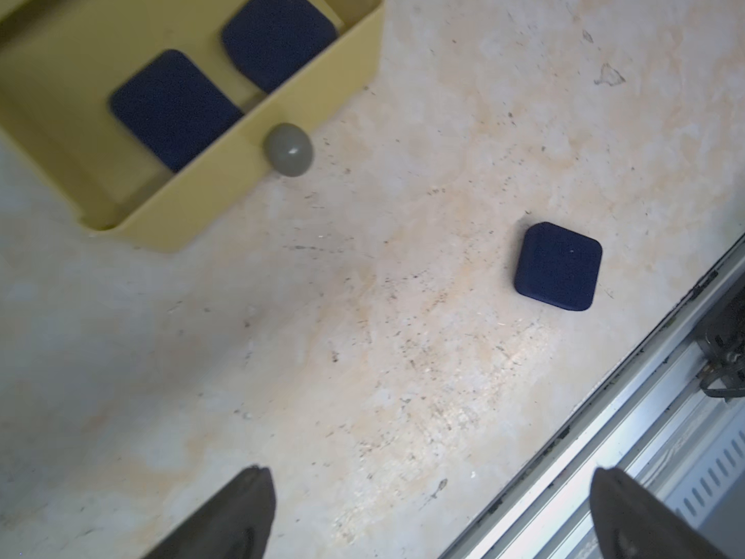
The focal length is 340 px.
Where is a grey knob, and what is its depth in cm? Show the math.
Location: (287, 146)
Endpoints: (271, 163), (308, 136)
Span in the image = sqrt((308 - 271)**2 + (163 - 136)**2) = 46 px
Real span ~ 2.6 cm
Depth = focal length * real span / span in the image = 340 * 2.6 / 46 = 19.2 cm
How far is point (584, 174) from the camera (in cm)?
28.6
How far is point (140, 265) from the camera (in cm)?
21.7
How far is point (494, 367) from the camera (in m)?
0.26
